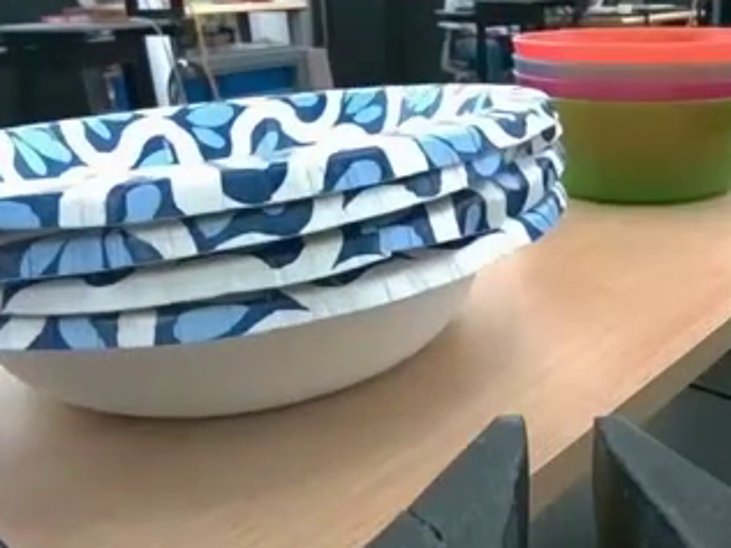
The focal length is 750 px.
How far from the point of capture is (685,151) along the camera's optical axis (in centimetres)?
31.0

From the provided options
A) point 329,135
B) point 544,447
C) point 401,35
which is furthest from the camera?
point 401,35

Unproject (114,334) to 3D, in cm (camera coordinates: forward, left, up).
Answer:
(14.3, 4.4, -1.1)

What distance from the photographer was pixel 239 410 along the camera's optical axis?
18.8cm

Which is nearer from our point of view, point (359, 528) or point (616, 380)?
point (359, 528)

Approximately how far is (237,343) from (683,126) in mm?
227

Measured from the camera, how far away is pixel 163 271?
5.59 inches

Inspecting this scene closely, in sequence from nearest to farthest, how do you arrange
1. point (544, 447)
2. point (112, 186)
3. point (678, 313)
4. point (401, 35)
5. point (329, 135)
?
point (112, 186), point (544, 447), point (678, 313), point (329, 135), point (401, 35)

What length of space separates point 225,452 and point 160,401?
1.9 cm

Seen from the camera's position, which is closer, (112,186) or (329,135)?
(112,186)

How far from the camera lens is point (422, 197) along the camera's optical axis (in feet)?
0.49

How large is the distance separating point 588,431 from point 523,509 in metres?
0.10

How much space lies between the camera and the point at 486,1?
16.126 feet

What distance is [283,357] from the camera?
173 mm

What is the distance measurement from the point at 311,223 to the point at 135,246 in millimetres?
30

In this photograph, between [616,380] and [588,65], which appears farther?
[588,65]

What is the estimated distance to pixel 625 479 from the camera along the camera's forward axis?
81mm

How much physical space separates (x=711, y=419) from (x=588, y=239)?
0.20m

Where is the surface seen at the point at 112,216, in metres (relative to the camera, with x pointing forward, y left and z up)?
(0.137, 0.042, 0.010)

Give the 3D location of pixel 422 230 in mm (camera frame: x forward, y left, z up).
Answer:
(150, -12, 9)

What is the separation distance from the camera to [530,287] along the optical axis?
10.27 inches

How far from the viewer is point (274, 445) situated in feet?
0.60

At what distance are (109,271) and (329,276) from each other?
0.04 metres
